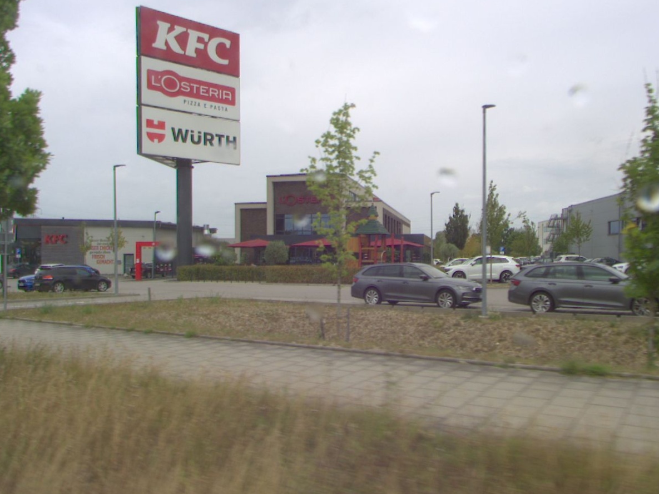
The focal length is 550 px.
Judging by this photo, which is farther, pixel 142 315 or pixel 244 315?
pixel 244 315

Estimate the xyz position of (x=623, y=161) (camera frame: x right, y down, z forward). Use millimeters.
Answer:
(5732, -1599, 10428)

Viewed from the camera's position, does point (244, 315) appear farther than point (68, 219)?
No

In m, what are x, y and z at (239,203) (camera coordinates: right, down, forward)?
(-8.92, -4.20, 55.62)

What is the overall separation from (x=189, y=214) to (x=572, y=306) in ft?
114

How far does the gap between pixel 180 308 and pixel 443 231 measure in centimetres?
3383

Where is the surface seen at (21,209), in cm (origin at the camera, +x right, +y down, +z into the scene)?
(-387, -45, 711)

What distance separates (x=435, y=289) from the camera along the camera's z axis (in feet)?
57.1

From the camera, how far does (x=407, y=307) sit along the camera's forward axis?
17.7 m

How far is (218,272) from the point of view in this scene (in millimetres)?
42738

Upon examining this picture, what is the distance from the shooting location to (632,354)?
12.3 metres

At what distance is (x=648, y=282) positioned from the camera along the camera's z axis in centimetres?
964

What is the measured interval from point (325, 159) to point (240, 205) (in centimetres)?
4332

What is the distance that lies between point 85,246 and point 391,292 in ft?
156

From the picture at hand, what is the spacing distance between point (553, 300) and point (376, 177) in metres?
6.32

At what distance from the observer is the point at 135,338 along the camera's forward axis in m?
10.5

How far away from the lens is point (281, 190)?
55.0m

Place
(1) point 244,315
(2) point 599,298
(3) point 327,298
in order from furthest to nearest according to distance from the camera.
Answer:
1. (3) point 327,298
2. (1) point 244,315
3. (2) point 599,298

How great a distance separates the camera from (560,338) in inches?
531

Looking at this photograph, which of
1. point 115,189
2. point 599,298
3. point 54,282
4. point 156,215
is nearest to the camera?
point 599,298

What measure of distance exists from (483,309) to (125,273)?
47.7 metres

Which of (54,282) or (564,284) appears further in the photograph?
(54,282)

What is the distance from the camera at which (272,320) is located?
56.7 feet
